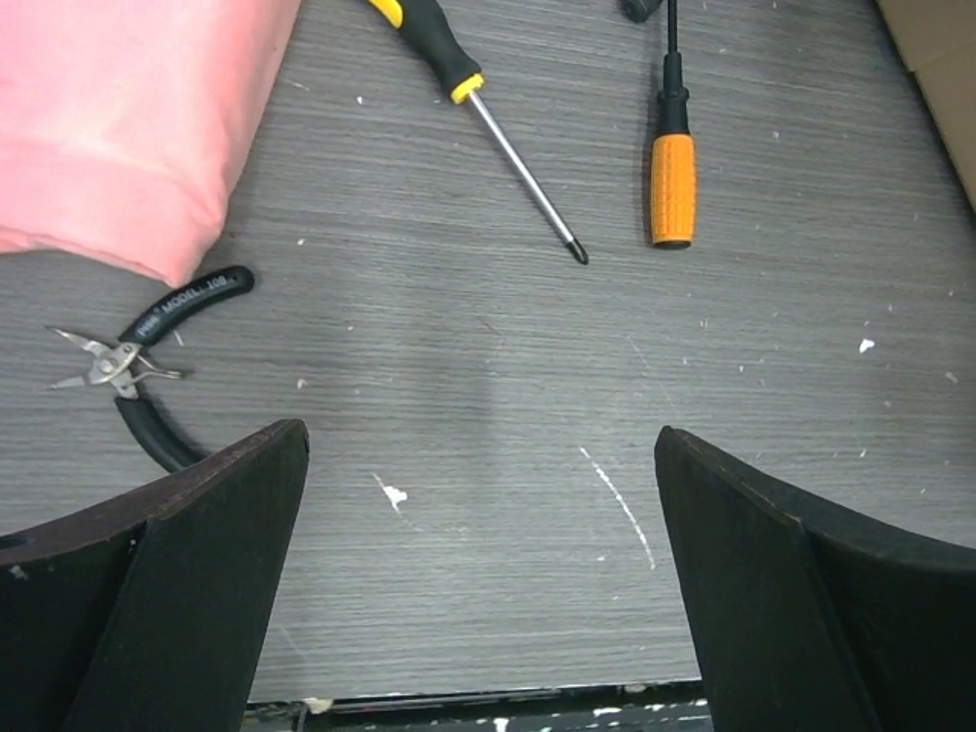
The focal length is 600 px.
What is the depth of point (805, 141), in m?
0.329
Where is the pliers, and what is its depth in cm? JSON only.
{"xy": [168, 449], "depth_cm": 25.6}
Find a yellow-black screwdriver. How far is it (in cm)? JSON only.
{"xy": [459, 80], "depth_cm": 27.0}
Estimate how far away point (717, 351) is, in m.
0.321
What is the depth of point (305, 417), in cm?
27.8
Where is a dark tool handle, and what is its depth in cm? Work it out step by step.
Position in the image: (224, 282)
Endpoints: (121, 341), (248, 270)
Size in the image = √((248 - 121)² + (341 - 270)²) = 145 px
Real size ≈ 6.0 cm
Distance = focal length × real size / size in the image = 600 × 6.0 / 145 = 24.8 cm
